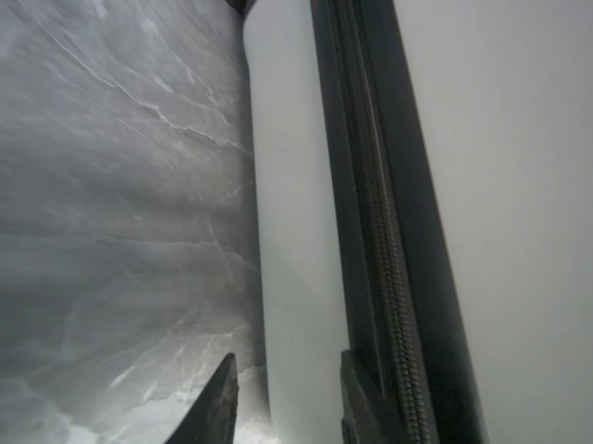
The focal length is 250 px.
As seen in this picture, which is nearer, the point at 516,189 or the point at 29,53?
the point at 516,189

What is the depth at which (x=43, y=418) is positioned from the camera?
10.0cm

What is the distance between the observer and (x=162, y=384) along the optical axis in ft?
0.423

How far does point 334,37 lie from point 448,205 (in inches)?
3.32

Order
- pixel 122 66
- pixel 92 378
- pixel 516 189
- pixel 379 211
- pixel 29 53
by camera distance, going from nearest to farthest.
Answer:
pixel 516 189 → pixel 379 211 → pixel 92 378 → pixel 29 53 → pixel 122 66

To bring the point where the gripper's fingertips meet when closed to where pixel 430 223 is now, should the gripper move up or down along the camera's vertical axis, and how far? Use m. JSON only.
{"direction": "up", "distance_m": 0.051}

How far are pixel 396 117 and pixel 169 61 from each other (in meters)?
0.181

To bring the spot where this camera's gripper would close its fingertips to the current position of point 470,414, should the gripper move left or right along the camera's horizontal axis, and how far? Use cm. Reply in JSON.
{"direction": "right", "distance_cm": 5.3}

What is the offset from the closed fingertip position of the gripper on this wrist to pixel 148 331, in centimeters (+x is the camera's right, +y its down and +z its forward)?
(-7.7, 0.3, 3.8)

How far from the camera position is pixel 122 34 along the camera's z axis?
0.558 ft

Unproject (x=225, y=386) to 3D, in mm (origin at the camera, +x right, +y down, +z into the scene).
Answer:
(-23, 49, 78)

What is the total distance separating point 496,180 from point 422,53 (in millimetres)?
49

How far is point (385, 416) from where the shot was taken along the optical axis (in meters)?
0.064

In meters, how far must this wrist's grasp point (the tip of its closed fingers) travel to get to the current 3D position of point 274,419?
0.079

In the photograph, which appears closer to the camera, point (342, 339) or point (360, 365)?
point (360, 365)

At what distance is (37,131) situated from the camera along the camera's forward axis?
4.94 inches

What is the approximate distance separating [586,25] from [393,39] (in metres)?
0.051

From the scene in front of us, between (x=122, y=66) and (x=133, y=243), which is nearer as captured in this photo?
(x=133, y=243)

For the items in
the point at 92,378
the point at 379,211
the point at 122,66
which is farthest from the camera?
the point at 122,66

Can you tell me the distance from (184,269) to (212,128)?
0.345ft

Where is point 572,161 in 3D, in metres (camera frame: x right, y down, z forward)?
(0.067, -0.014, 0.061)

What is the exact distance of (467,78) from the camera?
0.078 m

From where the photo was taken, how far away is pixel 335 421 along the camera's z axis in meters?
0.110

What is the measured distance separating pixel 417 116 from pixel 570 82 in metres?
0.035

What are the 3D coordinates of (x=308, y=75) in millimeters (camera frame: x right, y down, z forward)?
(6, -73, 134)

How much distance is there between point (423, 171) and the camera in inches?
3.26

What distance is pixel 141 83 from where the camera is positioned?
0.168 meters
